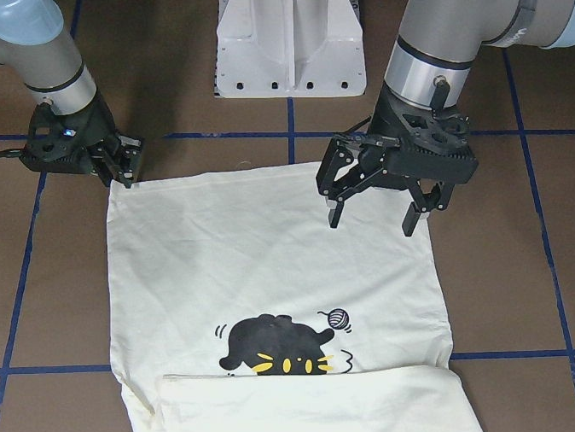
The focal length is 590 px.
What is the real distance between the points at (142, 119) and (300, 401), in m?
0.56
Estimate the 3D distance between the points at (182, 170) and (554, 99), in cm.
66.8
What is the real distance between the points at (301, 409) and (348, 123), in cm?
50.1
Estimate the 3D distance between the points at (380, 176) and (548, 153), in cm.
51.6
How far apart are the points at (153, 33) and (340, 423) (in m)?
0.79
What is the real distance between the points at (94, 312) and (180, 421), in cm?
21.3
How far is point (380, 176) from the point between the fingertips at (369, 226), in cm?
8.6
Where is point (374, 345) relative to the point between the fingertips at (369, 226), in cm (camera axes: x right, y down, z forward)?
1.5, 15.5, 15.4
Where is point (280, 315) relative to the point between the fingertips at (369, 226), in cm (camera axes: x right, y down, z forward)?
-12.1, 11.3, 16.4
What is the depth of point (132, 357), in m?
0.82
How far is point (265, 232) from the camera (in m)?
0.92
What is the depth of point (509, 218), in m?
0.96
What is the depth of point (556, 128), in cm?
103.4
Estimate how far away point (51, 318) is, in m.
0.84
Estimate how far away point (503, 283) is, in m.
0.90
